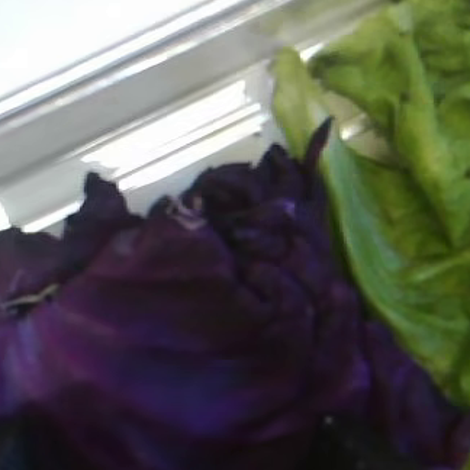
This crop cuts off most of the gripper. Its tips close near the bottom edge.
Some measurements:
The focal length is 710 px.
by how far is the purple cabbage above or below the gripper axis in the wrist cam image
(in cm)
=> up 2.4
